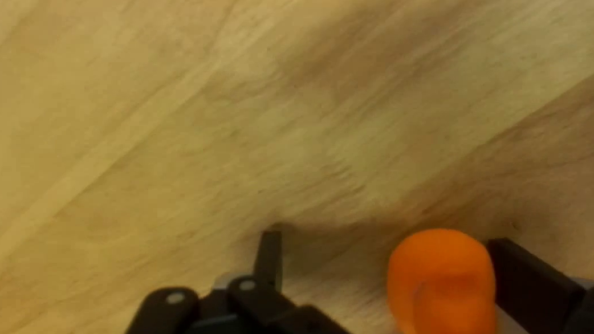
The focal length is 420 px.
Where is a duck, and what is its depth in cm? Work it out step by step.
Position in the image: (439, 277)
Edges: (387, 286), (495, 284)
Span in pixels = √((495 − 387)² + (286 − 284)²) = 108 px
Actual span ≈ 3.6 cm
Distance from the camera = focal length × actual span ÷ span in pixels = 420 × 3.6 ÷ 108 = 14.0 cm
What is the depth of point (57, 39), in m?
0.159
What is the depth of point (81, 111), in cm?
16.6
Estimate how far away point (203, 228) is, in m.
0.172
